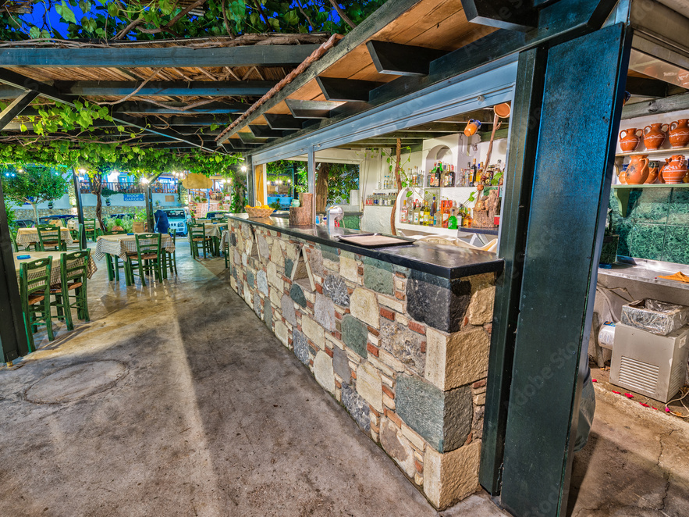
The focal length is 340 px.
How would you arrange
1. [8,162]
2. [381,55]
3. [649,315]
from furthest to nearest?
[8,162] → [649,315] → [381,55]

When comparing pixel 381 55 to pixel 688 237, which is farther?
pixel 688 237

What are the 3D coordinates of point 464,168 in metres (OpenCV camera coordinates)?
(1.70, -1.28, 4.94)

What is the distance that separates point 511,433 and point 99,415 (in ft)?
9.07

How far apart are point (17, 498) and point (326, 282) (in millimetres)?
2182

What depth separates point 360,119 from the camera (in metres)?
2.68

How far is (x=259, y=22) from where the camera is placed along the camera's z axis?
2631 millimetres

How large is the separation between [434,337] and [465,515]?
949mm

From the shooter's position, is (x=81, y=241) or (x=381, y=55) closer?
(x=381, y=55)

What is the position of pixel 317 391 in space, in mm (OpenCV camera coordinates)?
(-235, 1114, 2843)

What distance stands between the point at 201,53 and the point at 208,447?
2.95 metres

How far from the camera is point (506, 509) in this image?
1804 mm

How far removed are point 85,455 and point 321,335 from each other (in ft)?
5.70

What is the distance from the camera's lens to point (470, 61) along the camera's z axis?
1.72 m

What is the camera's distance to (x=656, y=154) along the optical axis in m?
3.11

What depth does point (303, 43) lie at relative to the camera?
2.68 meters

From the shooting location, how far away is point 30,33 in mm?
2730

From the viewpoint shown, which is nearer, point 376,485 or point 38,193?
point 376,485

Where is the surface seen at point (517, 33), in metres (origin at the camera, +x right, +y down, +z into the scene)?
(0.74, -0.97, 1.50)

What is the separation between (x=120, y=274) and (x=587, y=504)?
314 inches

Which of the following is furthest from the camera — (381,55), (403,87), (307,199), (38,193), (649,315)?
(38,193)

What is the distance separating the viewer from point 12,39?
304 centimetres

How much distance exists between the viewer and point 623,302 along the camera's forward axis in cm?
340
